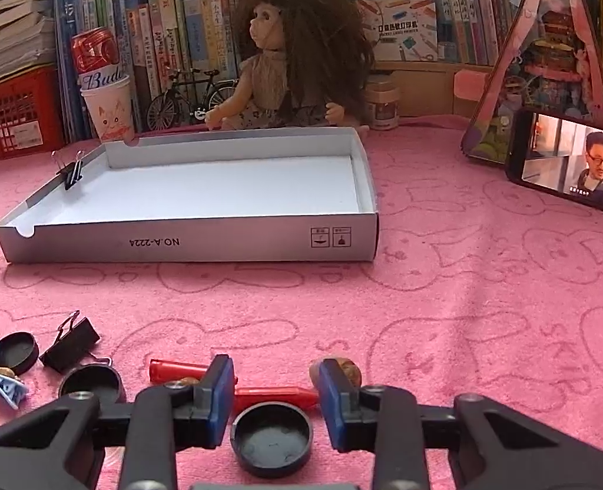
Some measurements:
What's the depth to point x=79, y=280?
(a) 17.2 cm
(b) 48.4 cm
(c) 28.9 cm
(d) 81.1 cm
c

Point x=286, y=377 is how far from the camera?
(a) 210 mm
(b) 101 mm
a

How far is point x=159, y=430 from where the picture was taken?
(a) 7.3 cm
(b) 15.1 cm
a

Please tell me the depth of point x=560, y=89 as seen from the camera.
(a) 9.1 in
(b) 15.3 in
b

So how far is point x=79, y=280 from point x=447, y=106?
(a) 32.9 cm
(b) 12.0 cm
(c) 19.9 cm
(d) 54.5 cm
d

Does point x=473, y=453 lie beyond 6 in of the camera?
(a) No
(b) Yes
a

